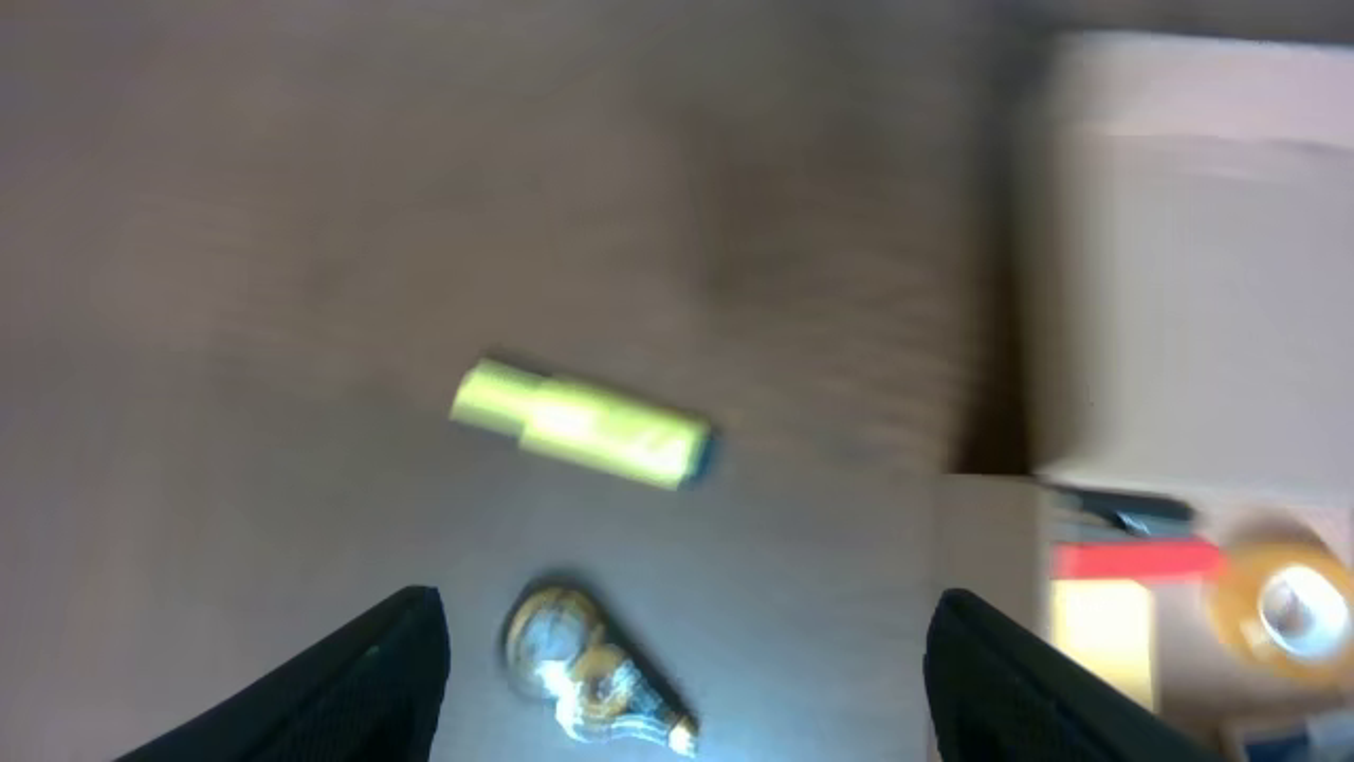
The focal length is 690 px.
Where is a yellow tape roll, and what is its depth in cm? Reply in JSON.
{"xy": [1281, 593], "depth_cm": 29.7}
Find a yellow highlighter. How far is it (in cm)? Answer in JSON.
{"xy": [580, 424], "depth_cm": 31.4}
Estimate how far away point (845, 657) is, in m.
0.307
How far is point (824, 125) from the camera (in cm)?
32.9
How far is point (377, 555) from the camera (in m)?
0.317
